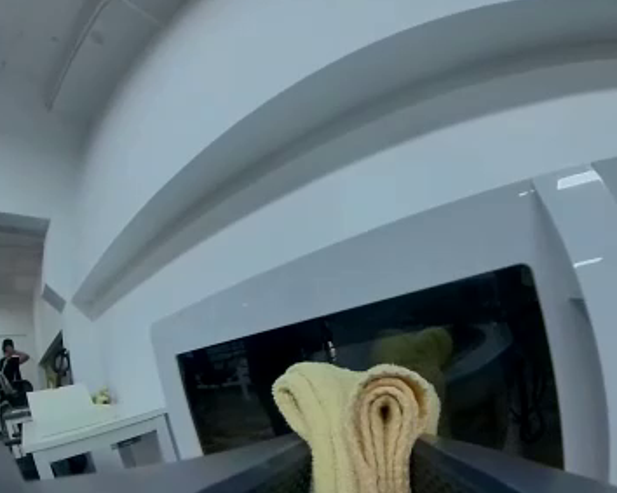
Camera distance of the spot at (250,255), in centimeters? Digits only.

81.3

Give the depth of the spot at (488,75) relative to the camera. Give it in centimeters. Digits only.

51.3

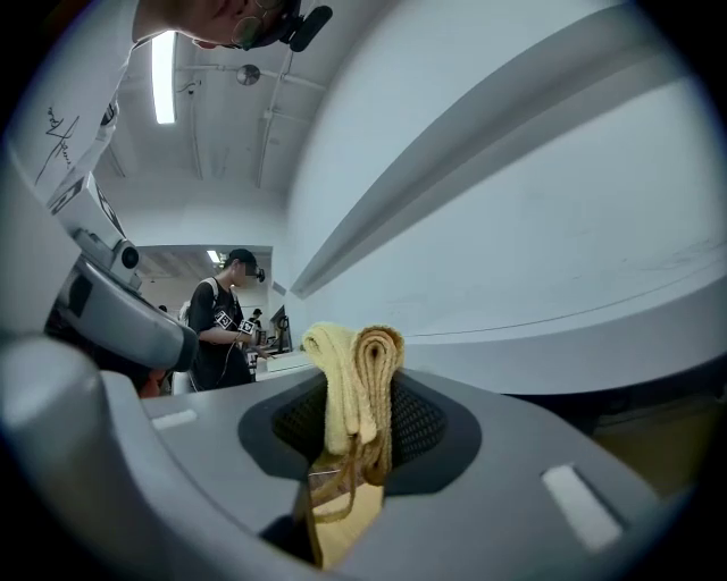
Camera distance of the spot at (322,371), in centimeters? Digits only.

8.7

Give the depth of the spot at (450,363) relative to the camera. Give it in centimeters. Digits only.

51.9

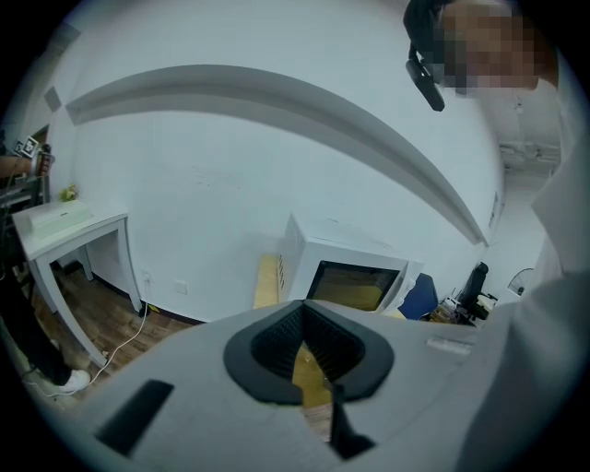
Camera distance of the spot at (273,349), in centimeters? Digits only.

7.0

Give the depth of the spot at (181,300) relative to the camera. Give it in centimeters. Digits only.

71.0

